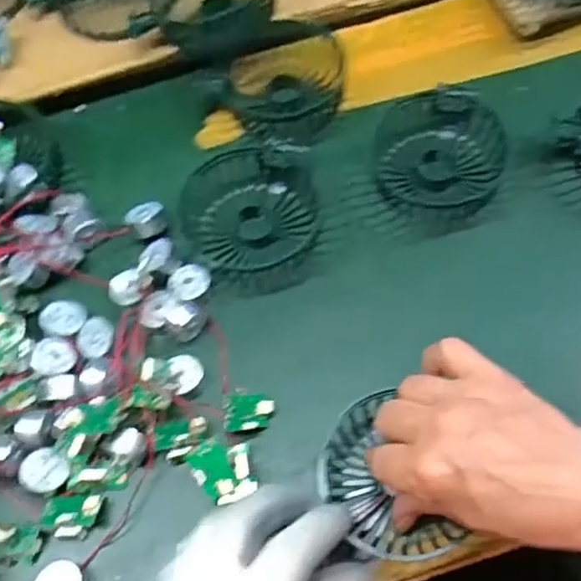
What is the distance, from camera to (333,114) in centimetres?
46.7

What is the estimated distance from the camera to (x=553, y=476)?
25.3cm

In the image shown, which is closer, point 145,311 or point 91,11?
point 145,311

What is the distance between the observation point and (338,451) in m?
0.356

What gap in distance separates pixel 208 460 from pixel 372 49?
33.3 cm

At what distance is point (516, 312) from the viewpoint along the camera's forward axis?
18.53 inches

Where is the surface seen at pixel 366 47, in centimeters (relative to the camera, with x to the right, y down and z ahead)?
(6.0, -18.1, 51.1)

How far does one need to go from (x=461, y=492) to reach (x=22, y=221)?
32.3cm

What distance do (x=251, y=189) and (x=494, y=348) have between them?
21.3cm

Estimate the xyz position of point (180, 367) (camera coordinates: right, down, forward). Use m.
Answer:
(-0.063, 0.047, 0.384)

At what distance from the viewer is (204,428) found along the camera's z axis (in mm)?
367

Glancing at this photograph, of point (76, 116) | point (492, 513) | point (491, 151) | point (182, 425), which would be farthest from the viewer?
point (76, 116)

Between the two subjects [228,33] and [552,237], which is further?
[228,33]

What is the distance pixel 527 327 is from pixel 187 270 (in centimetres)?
24.6

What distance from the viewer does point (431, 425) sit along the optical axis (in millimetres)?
276

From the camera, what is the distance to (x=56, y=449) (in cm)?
36.8

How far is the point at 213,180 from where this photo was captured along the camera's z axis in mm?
454

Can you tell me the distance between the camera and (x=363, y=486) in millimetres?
342

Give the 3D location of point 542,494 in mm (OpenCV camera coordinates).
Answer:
(103, 83, 250)

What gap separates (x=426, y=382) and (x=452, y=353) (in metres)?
0.019

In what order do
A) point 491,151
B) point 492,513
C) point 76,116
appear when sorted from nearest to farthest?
point 492,513
point 491,151
point 76,116

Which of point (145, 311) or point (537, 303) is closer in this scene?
point (145, 311)

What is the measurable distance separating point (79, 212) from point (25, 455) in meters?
0.157
